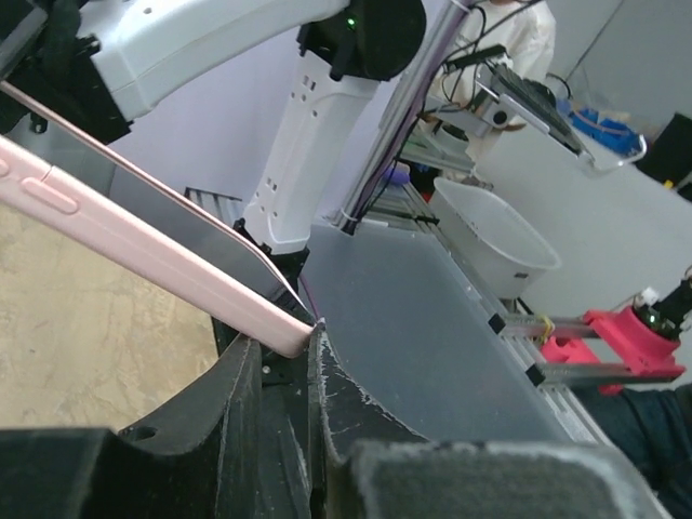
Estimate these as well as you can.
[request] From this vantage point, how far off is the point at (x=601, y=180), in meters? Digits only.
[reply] 2.54
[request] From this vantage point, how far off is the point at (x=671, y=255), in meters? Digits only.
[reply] 2.21
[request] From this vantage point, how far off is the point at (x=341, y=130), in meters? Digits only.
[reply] 0.43
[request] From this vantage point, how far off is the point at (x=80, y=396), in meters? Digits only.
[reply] 0.42
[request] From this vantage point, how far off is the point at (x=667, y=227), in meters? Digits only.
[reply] 2.26
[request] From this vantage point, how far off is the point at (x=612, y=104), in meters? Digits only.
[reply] 2.80
